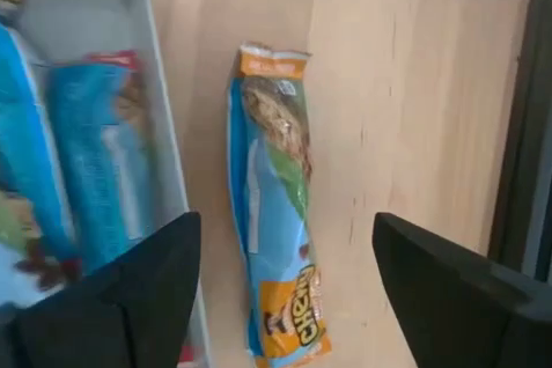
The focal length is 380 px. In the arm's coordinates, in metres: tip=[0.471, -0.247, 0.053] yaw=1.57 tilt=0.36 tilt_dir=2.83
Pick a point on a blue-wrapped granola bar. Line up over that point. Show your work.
Blue-wrapped granola bar: at (276, 203)
Going straight down, the gripper lands at: (266, 221)
Gap right in the picture ≈ 0.004 m
Gap up in the picture ≈ 0.007 m
Picture right, in the arm's axes = (cos(yaw), sin(yaw)) = (cos(1.57), sin(1.57)) = (0.001, 1.000)
Picture up, in the arm's axes = (-sin(yaw), cos(yaw)) = (-1.000, 0.001)
Move = gap right × picture right + gap up × picture up = 0.004 × (0.001, 1.000) + 0.007 × (-1.000, 0.001) = (-0.007, 0.004) m
Goal = tip + move = (0.471, -0.247) + (-0.007, 0.004) = (0.464, -0.243) m
Distance to move = √((-0.007)² + 0.004²) = 0.008 m
Already lined up (within 0.02 m)? 0.008 < 0.02, so yes
